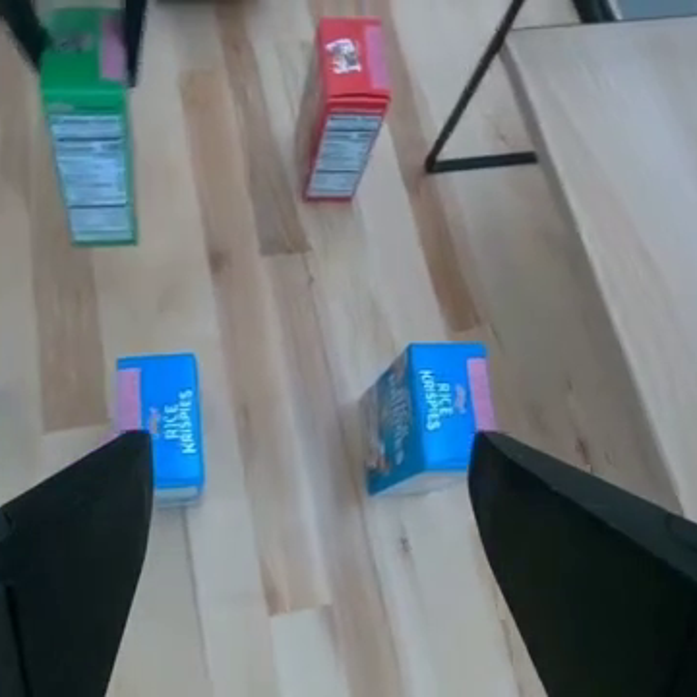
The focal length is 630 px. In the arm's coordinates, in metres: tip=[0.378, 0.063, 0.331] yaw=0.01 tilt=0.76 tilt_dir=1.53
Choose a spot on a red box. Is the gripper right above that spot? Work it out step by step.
Red box: at (347, 97)
Where the gripper would land: (250, 575)
Error right in the image ≈ 0.058 m
Error up in the image ≈ 0.289 m
Image right, in the arm's axes = (cos(yaw), sin(yaw)) = (cos(0.01), sin(0.01)) = (1.000, 0.010)
Image up, in the arm's axes = (-sin(yaw), cos(yaw)) = (-0.010, 1.000)
Move = error right * image right + error up * image up = 0.058 * (1.000, 0.010) + 0.289 * (-0.010, 1.000) = (0.055, 0.290) m
Goal = tip + move = (0.378, 0.063) + (0.055, 0.290) = (0.433, 0.353) m
Distance to move = sqrt(0.055^2 + 0.290^2) = 0.295 m
Lined up (within 0.02 m)? 0.295 >= 0.02, so no
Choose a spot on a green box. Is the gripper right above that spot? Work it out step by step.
Green box: at (84, 90)
Where the gripper would land: (250, 575)
Error right in the image ≈ -0.090 m
Error up in the image ≈ 0.213 m
Image right, in the arm's axes = (cos(yaw), sin(yaw)) = (cos(0.01), sin(0.01)) = (1.000, 0.010)
Image up, in the arm's axes = (-sin(yaw), cos(yaw)) = (-0.010, 1.000)
Move = error right * image right + error up * image up = -0.090 * (1.000, 0.010) + 0.213 * (-0.010, 1.000) = (-0.092, 0.212) m
Goal = tip + move = (0.378, 0.063) + (-0.092, 0.212) = (0.286, 0.275) m
Distance to move = sqrt((-0.092)^2 + 0.212^2) = 0.231 m
Lined up (within 0.02 m)? 0.231 >= 0.02, so no
